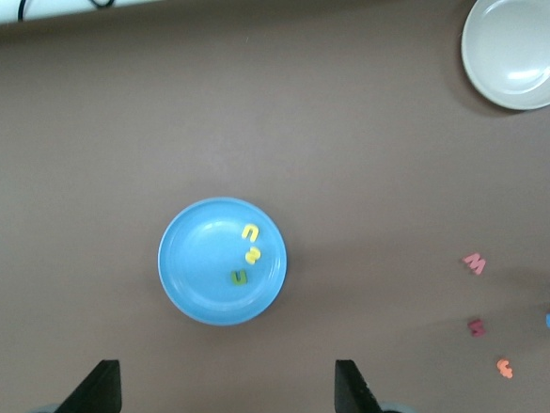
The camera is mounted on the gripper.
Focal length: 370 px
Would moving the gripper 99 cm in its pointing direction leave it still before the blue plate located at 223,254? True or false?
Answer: False.
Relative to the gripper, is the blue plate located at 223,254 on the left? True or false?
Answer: True.
